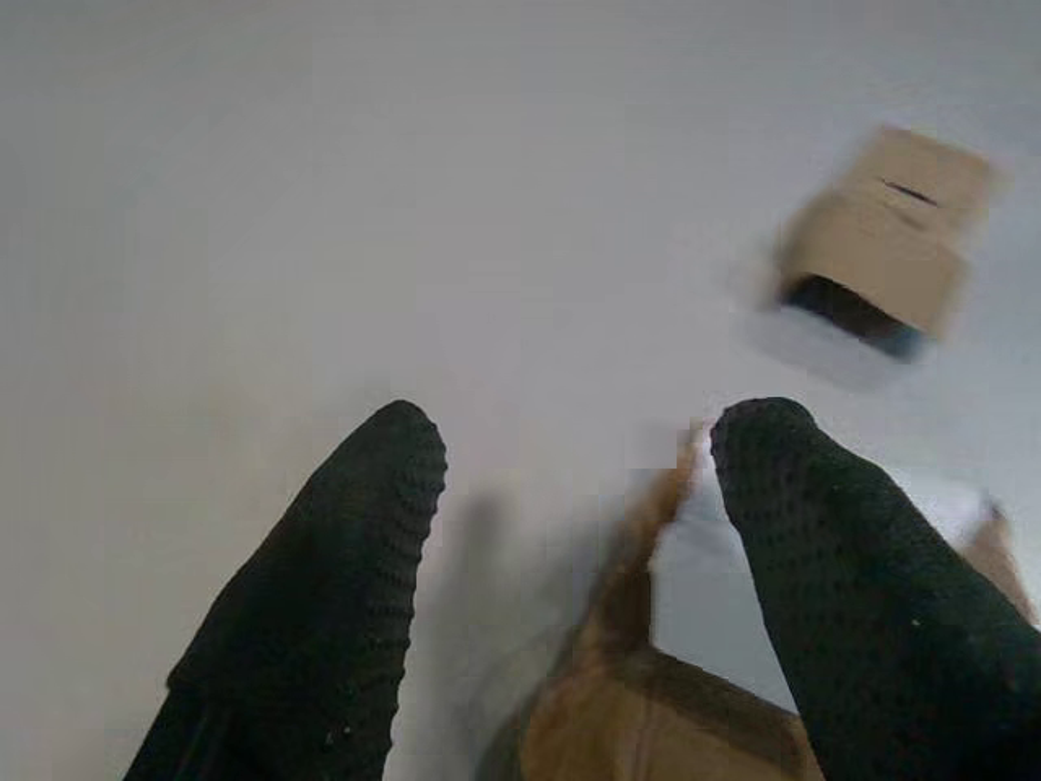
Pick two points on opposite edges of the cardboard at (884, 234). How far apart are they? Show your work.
Actual size ≈ 6.0 cm
Endpoints: (808, 207), (964, 264)
Size in pixels = √((964 − 808)² + (264 − 207)²) = 166 px
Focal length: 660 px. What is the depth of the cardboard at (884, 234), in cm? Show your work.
Distance = focal length × actual size ÷ size in pixels = 660 × 6.0 ÷ 166 = 23.9 cm
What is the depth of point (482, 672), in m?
0.153
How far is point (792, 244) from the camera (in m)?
0.251
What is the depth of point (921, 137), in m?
0.305
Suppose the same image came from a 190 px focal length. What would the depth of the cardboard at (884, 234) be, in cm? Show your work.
Distance = focal length × actual size ÷ size in pixels = 190 × 6.0 ÷ 166 = 6.9 cm
